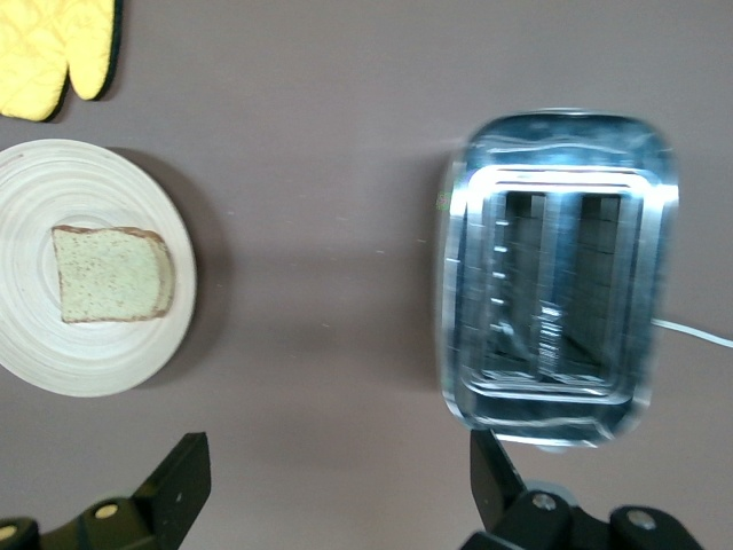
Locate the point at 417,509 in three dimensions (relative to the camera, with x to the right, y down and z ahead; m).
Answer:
(0.060, 0.291, 0.551)

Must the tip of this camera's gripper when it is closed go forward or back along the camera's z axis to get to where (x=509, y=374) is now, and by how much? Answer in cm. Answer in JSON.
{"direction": "forward", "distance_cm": 17.3}

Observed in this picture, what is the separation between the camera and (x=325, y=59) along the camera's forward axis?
1.574 ft

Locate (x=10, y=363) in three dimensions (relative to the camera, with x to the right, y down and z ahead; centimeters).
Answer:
(-44.7, 10.9, 54.8)

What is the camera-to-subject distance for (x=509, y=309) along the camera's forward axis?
1.154 ft

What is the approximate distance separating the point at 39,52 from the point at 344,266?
42.1cm

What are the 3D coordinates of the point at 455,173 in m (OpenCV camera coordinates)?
(0.063, -0.075, 0.323)

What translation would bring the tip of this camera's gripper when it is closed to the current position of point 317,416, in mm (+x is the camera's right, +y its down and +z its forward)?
(-53, 112, 382)

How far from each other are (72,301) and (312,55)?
1.336 feet

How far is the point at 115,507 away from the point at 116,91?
21.28 inches

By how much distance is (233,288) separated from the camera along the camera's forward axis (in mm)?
533

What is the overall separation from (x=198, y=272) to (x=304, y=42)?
0.289m

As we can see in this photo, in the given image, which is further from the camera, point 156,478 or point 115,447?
point 115,447

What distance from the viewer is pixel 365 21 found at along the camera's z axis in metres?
0.470

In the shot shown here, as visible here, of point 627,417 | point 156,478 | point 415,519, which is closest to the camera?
point 156,478

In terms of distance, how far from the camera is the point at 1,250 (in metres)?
0.527

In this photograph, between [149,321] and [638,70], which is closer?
[638,70]

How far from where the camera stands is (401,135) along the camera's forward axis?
0.484 m

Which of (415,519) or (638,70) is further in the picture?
(415,519)

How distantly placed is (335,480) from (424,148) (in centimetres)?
41.7

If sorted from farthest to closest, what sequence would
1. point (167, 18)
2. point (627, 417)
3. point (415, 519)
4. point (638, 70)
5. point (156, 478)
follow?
point (415, 519) → point (167, 18) → point (638, 70) → point (627, 417) → point (156, 478)

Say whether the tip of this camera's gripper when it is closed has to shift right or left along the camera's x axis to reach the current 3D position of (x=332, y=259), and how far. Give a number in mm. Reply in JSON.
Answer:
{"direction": "left", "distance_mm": 32}

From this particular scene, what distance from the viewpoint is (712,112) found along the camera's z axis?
45.0cm

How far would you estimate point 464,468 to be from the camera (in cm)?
53.6

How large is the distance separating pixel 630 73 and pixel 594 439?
36.5 cm

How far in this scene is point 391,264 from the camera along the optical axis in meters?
0.507

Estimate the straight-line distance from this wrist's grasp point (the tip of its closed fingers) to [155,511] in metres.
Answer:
0.067
